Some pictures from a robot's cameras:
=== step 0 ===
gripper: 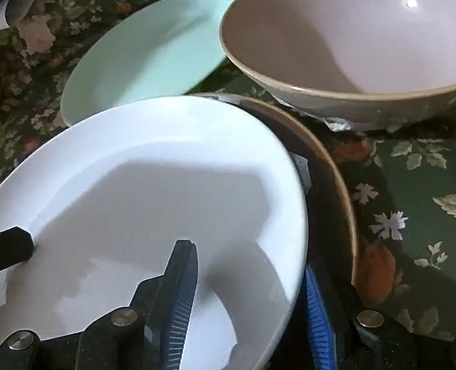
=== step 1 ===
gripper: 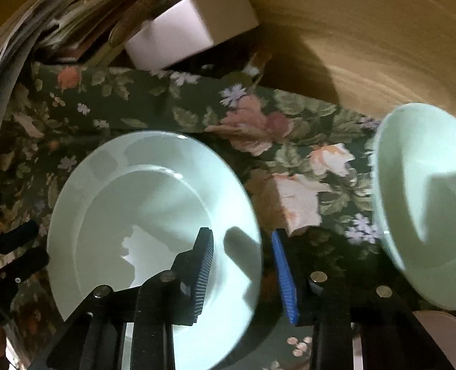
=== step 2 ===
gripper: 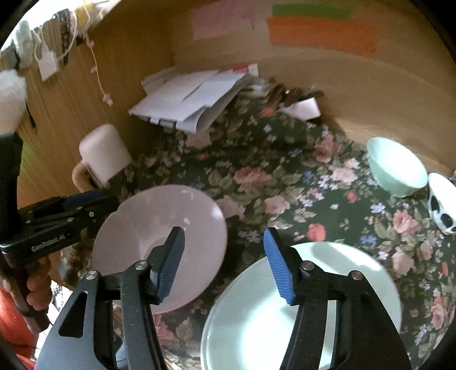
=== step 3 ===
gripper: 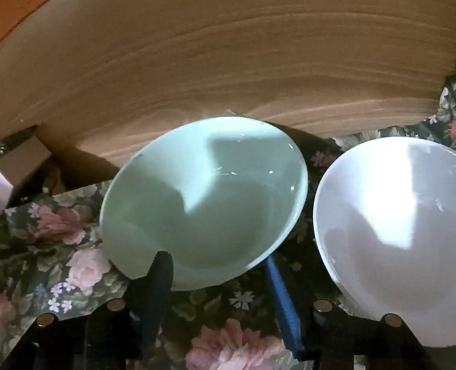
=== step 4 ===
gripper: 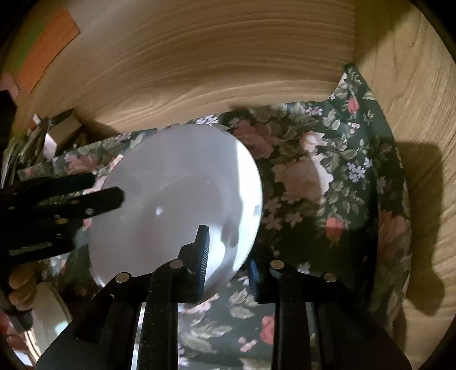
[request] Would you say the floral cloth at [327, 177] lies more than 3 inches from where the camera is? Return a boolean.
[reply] True
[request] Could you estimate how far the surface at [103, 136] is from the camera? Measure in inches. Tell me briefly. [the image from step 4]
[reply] Its depth is about 10.9 inches.
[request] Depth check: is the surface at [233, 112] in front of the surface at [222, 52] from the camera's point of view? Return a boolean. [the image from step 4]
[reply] False
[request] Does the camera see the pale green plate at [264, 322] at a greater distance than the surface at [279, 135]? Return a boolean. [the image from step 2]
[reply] False
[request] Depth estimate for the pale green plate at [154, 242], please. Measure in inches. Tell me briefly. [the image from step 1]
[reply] About 5.9 inches.
